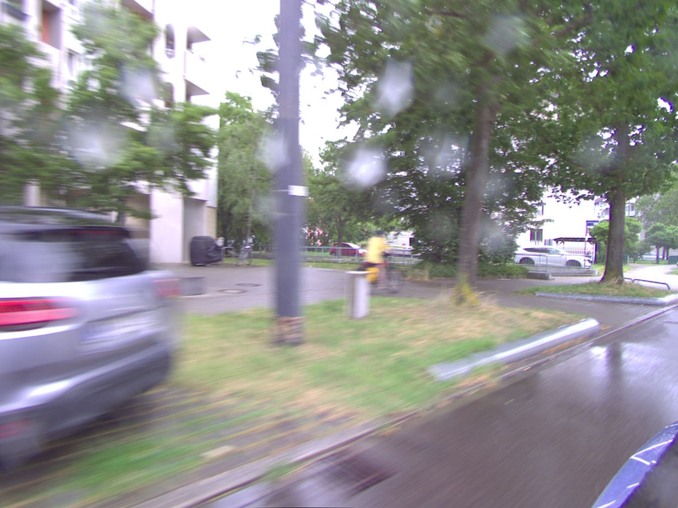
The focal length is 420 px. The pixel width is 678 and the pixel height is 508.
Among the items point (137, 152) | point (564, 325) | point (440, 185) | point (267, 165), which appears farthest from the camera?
point (267, 165)

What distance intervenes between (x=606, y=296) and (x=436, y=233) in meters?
5.80

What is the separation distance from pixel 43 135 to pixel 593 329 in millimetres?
12452

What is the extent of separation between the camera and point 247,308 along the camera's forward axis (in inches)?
297

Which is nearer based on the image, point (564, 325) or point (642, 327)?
point (564, 325)

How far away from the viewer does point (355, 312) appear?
23.7 feet

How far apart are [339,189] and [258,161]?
5060 millimetres

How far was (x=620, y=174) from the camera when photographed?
1483 cm

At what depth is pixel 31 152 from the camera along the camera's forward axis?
868cm

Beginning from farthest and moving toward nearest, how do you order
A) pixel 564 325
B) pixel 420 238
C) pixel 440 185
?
pixel 420 238
pixel 440 185
pixel 564 325

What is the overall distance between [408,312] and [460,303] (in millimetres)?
1324

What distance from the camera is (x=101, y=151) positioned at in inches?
340

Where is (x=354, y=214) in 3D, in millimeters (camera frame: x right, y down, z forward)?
(776, -1999, 22049)

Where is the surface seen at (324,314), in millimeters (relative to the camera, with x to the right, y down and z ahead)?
(-262, 1044, 7545)

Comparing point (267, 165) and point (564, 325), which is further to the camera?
point (267, 165)

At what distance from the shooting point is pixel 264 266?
19.5m

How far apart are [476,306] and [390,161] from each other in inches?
364

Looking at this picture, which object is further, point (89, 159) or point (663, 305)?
point (663, 305)

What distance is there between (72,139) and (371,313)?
26.1ft

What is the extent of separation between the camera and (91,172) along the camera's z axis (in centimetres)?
912

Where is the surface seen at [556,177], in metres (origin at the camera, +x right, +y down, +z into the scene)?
(7.49, -2.55, 15.18)

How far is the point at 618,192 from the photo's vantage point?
1548cm

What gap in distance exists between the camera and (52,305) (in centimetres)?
237
